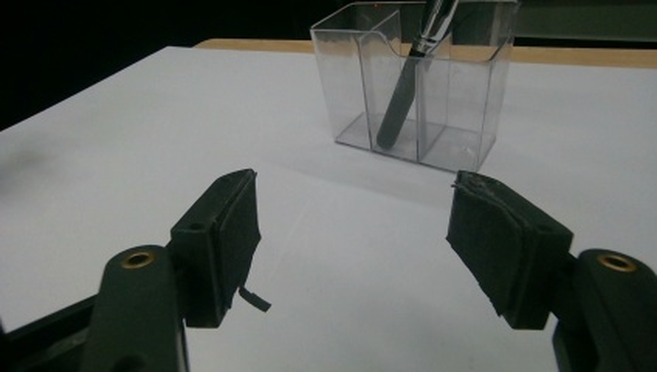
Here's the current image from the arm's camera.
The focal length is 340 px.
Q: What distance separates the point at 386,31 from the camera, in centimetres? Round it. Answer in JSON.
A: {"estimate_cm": 25}
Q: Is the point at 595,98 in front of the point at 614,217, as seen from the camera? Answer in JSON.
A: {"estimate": false}
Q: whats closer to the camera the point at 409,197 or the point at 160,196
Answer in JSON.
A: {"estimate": "point at 409,197"}
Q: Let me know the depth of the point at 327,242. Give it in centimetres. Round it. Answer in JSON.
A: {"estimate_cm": 22}
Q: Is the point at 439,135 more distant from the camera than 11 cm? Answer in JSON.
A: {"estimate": true}
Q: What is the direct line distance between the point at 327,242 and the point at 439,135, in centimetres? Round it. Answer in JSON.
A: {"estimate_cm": 11}
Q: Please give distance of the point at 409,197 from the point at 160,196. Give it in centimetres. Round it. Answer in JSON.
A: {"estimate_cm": 21}
